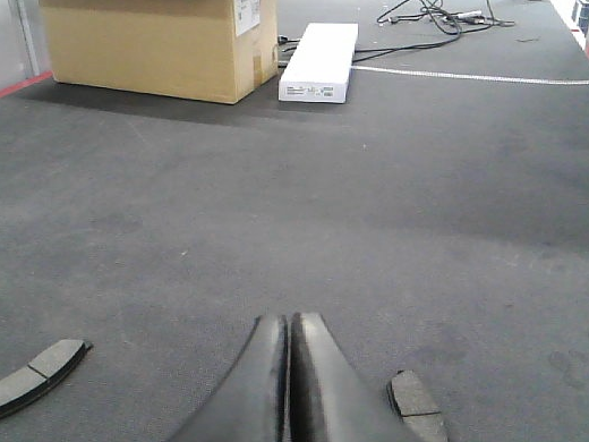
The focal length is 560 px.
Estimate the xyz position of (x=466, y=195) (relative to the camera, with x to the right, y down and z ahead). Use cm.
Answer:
(24.6, -3.7, 81.0)

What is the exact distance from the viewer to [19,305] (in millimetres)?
593

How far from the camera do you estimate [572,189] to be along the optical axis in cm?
82.3

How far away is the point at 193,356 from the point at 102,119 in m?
0.691

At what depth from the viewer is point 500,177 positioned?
33.87 inches

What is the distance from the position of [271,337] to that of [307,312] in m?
0.487

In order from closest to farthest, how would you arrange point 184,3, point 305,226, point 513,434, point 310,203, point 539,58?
point 513,434 < point 305,226 < point 310,203 < point 184,3 < point 539,58

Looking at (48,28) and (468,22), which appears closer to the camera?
(48,28)

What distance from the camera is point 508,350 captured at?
1.758 ft

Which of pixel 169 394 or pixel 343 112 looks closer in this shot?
pixel 169 394

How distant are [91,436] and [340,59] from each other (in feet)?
3.309

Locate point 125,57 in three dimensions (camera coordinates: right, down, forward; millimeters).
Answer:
(-356, -345, 1171)

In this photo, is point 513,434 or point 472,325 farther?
point 472,325

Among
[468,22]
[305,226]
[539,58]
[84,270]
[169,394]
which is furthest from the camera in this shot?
[468,22]

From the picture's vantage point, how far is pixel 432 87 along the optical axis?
124.4 cm

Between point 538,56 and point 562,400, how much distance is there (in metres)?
1.218

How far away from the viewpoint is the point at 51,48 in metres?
1.221

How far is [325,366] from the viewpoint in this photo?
9.4cm

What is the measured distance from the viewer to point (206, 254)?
675 mm

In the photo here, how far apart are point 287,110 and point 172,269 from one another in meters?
0.563

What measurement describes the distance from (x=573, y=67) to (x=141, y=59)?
3.334ft

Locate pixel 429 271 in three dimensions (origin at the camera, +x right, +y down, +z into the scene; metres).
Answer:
(0.155, 0.058, 0.648)

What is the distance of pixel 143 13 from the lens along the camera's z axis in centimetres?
110.2
